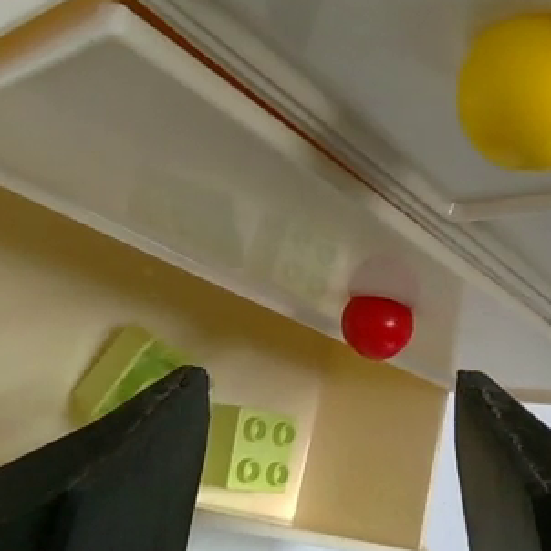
**Question:** Given the yellow knob at [537, 79] and the red knob at [374, 323], return the one closer to the camera.
**Answer:** yellow knob

**Question:** I need the width of the red knob at [374, 323]. Give it in cm.
**Answer:** 1.9

